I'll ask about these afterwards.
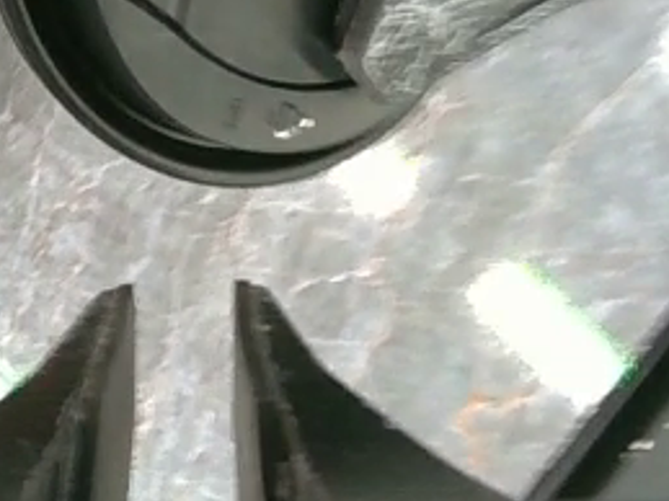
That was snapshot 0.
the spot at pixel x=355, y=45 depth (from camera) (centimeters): 14.9
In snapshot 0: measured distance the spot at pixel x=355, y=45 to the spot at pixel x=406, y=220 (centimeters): 15.2
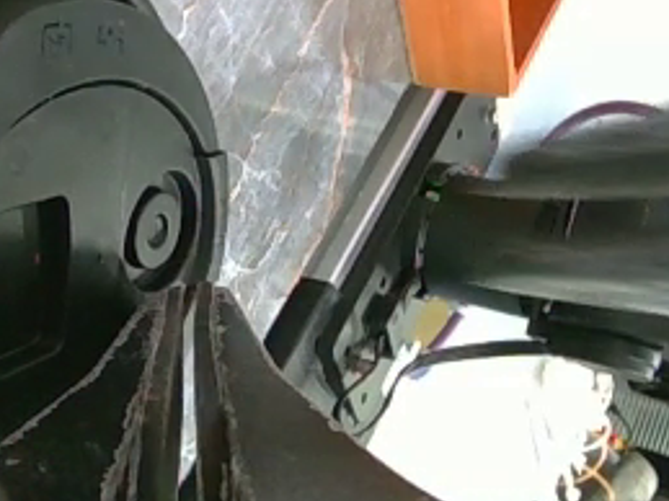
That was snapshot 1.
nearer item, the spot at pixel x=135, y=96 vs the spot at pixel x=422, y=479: spot at pixel x=135, y=96
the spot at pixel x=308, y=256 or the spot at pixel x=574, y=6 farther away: spot at pixel x=574, y=6
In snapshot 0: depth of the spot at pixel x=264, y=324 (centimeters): 13.0
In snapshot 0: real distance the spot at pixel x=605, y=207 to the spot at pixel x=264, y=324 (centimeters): 22.2
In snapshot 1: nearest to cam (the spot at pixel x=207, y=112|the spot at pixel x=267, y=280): spot at pixel x=207, y=112
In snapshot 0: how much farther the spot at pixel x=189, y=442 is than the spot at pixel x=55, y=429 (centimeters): 19.4
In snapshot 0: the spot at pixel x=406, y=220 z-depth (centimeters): 29.9
